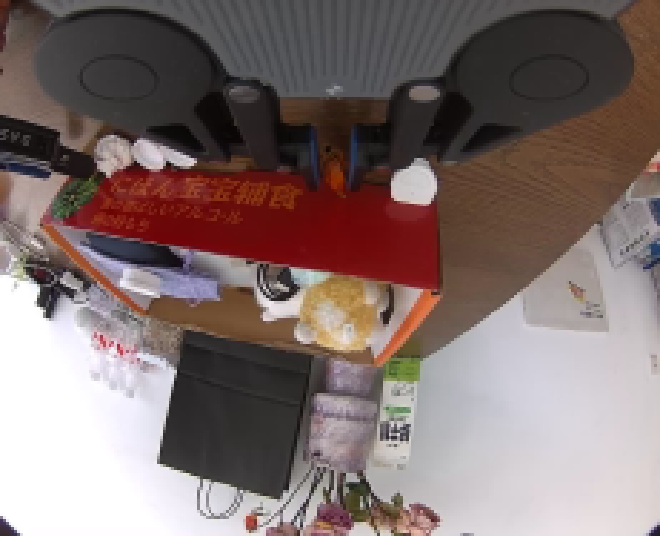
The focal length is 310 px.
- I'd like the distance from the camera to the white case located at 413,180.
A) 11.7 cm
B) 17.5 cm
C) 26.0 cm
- B
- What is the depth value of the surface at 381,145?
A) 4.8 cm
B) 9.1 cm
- B
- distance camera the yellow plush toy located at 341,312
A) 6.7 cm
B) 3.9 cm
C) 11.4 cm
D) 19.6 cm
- D
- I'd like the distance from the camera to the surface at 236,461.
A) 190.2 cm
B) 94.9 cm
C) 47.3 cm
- C
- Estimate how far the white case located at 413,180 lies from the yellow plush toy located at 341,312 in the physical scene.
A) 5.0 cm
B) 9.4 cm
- B
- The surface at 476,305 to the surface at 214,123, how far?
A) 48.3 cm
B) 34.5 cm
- B
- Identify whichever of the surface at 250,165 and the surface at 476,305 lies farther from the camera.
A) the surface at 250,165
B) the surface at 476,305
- B
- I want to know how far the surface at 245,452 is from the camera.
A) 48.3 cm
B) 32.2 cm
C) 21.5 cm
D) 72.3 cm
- A
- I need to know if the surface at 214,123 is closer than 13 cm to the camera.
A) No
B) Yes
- B
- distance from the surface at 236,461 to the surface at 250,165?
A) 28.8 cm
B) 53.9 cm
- B
